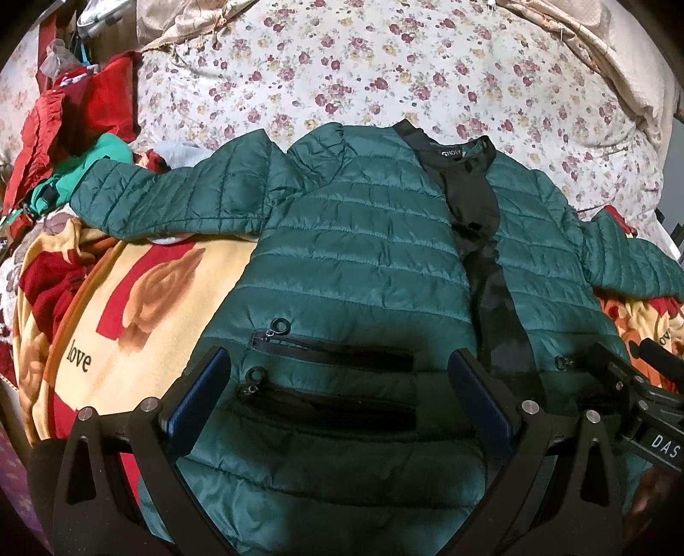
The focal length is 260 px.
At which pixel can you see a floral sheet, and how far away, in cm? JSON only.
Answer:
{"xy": [385, 63], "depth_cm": 35.3}

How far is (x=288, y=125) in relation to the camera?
413 millimetres

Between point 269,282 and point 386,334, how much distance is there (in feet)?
0.340

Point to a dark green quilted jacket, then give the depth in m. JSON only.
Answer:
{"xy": [363, 240], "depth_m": 0.263}

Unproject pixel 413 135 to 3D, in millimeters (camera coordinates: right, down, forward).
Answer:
(114, -220, 347)

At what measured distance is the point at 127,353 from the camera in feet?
0.590

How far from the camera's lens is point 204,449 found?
4.69 inches

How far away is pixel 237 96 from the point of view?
1.373 ft

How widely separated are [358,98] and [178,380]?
479mm

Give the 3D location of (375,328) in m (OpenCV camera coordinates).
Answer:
(0.027, 0.036, 0.191)

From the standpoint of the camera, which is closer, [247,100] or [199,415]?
[199,415]

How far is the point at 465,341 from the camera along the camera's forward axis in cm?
18.1

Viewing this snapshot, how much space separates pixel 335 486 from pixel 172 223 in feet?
1.001

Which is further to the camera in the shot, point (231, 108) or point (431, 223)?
point (231, 108)

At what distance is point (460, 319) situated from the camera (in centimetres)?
20.1

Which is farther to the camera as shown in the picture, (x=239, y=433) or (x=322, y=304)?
(x=322, y=304)

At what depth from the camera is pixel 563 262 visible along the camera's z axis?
0.262 metres

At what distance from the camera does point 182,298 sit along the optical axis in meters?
0.214

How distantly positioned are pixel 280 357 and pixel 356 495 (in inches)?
4.03
